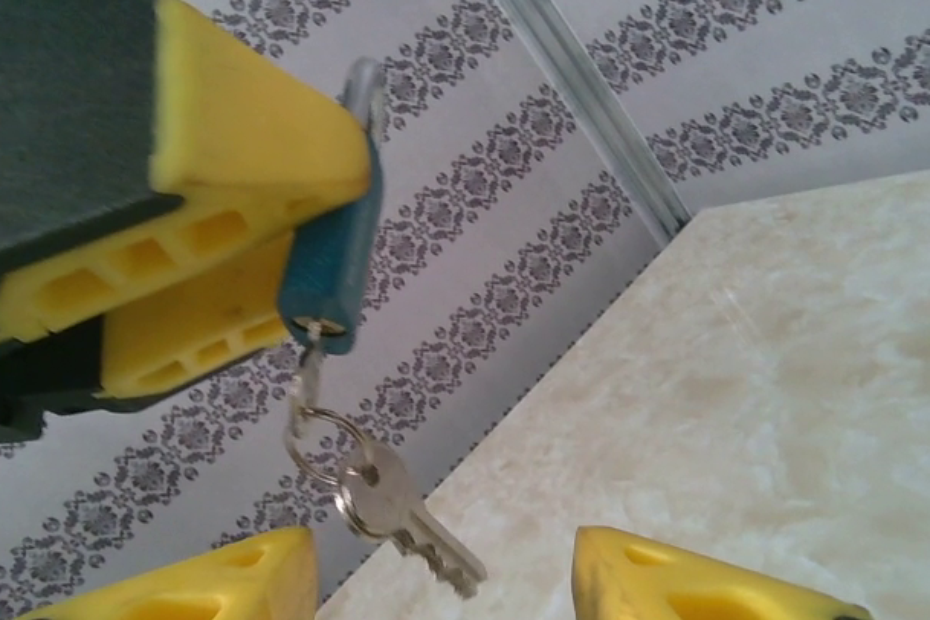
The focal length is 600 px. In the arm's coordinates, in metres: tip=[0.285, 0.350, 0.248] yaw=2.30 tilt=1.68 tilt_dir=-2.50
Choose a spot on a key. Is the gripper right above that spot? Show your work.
Key: at (385, 495)
Going straight down, the gripper lands at: (445, 557)
Error right in the image ≈ -0.010 m
Error up in the image ≈ 0.019 m
Image right, in the arm's axes = (cos(yaw), sin(yaw)) = (cos(2.30), sin(2.30)) = (-0.666, 0.746)
Image up, in the arm's axes = (-sin(yaw), cos(yaw)) = (-0.746, -0.666)
Move = error right * image right + error up * image up = -0.010 * (-0.666, 0.746) + 0.019 * (-0.746, -0.666) = (-0.008, -0.020) m
New position = tip + move = (0.285, 0.350) + (-0.008, -0.020) = (0.277, 0.330) m
Distance to move = sqrt((-0.008)^2 + (-0.020)^2) = 0.022 m
Lined up (within 0.02 m)? 0.022 >= 0.02, so no
